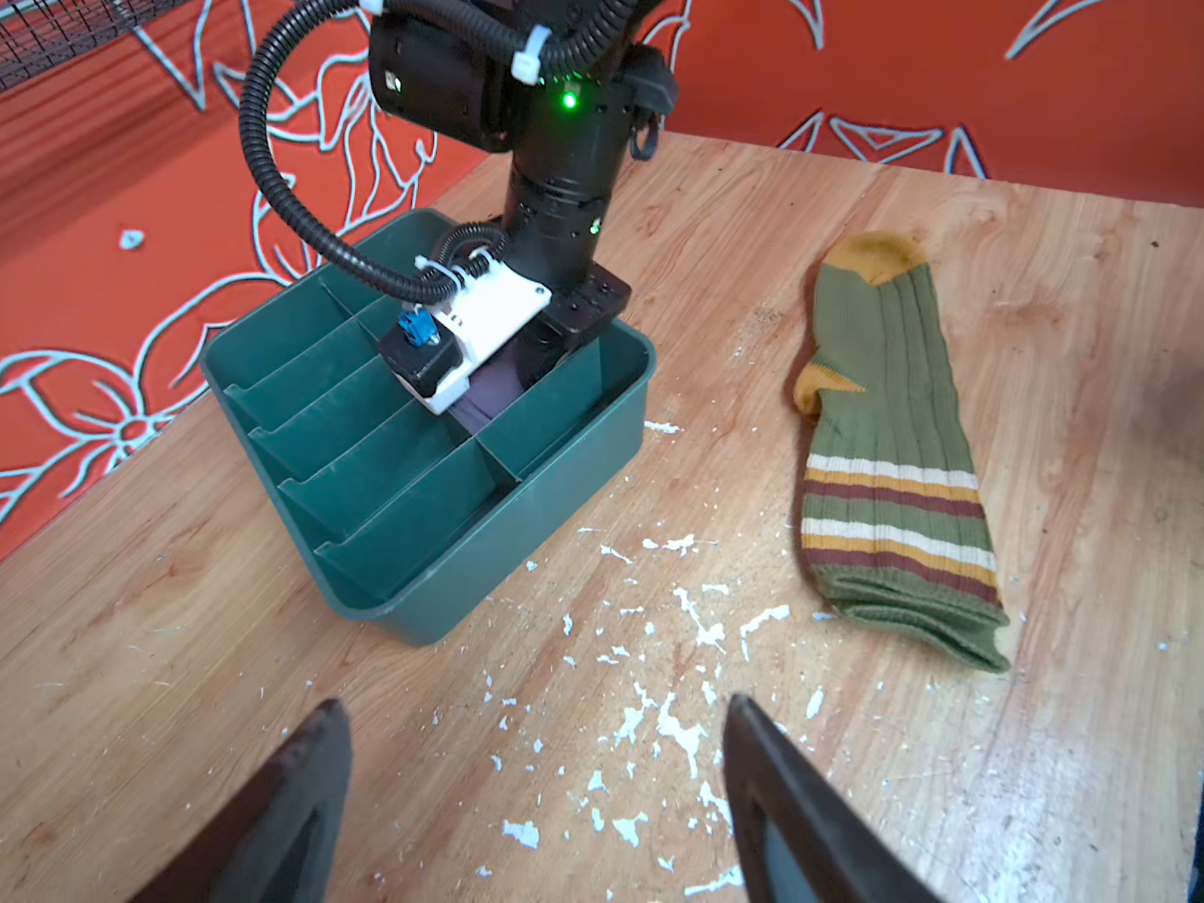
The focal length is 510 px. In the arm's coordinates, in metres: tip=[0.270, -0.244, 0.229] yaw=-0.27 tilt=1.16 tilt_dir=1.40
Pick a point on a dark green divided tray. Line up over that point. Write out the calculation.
Dark green divided tray: at (419, 508)
Going straight down, the gripper lands at: (615, 821)
Gap right in the picture ≈ -0.100 m
Gap up in the picture ≈ 0.147 m
Picture right, in the arm's axes = (cos(yaw), sin(yaw)) = (cos(-0.27), sin(-0.27)) = (0.964, -0.267)
Picture up, in the arm's axes = (-sin(yaw), cos(yaw)) = (0.267, 0.964)
Move = gap right · picture right + gap up · picture up = -0.100 · (0.964, -0.267) + 0.147 · (0.267, 0.964) = (-0.057, 0.168) m
Goal = tip + move = (0.270, -0.244) + (-0.057, 0.168) = (0.213, -0.076) m
Length of the move = √((-0.057)² + 0.168²) = 0.177 m
Lined up before the move (within 0.02 m)? 0.177 ≥ 0.02, so no
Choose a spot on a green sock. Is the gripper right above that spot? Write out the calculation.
Green sock: at (892, 533)
Going straight down, the gripper lands at: (615, 821)
Gap right in the picture ≈ 0.175 m
Gap up in the picture ≈ 0.123 m
Picture right, in the arm's axes = (cos(yaw), sin(yaw)) = (cos(-0.27), sin(-0.27)) = (0.964, -0.267)
Picture up, in the arm's axes = (-sin(yaw), cos(yaw)) = (0.267, 0.964)
Move = gap right · picture right + gap up · picture up = 0.175 · (0.964, -0.267) + 0.123 · (0.267, 0.964) = (0.202, 0.072) m
Goal = tip + move = (0.270, -0.244) + (0.202, 0.072) = (0.472, -0.172) m
Length of the move = √(0.202² + 0.072²) = 0.214 m
Lined up (within 0.02 m)? 0.214 ≥ 0.02, so no
